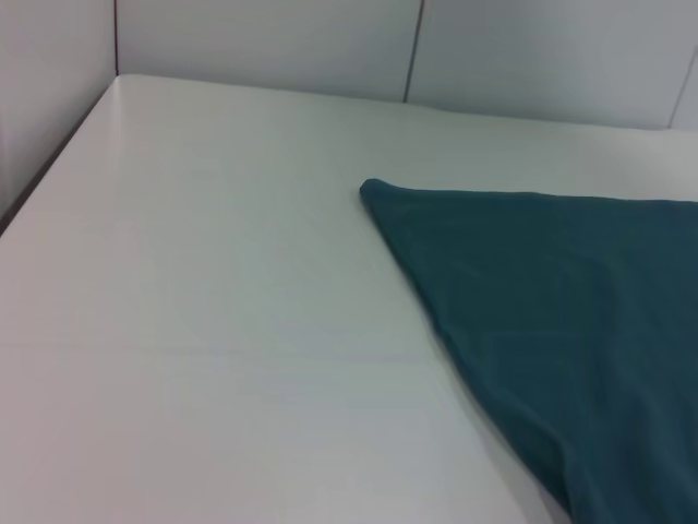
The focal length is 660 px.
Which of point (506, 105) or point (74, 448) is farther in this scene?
point (506, 105)

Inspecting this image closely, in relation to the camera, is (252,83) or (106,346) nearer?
(106,346)

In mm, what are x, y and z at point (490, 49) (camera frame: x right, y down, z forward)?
(199, -291, 898)

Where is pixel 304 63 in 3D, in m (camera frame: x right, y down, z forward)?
(-0.049, -0.267, 0.880)

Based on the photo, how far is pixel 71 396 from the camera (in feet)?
1.10

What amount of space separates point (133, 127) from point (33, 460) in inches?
18.44

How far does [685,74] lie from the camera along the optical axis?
3.100ft

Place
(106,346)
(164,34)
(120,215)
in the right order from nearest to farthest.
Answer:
1. (106,346)
2. (120,215)
3. (164,34)

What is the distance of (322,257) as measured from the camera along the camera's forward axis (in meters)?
0.50

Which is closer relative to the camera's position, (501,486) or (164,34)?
(501,486)

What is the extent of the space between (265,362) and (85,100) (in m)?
0.50

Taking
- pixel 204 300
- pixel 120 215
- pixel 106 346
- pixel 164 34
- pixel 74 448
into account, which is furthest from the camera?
pixel 164 34

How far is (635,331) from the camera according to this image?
1.506ft

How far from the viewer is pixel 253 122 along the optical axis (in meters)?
0.76

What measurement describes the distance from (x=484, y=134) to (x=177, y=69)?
0.40m

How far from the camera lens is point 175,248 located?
48.3cm

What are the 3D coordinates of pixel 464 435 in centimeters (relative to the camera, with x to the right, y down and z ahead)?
(6.4, 8.8, 34.7)

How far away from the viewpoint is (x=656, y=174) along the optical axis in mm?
784

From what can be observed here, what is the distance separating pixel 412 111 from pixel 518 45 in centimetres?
17.0

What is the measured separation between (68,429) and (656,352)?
0.36 meters

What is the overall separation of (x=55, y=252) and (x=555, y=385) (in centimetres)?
33.7

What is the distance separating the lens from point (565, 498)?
31.7 centimetres

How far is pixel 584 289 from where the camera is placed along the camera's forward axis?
0.50 meters
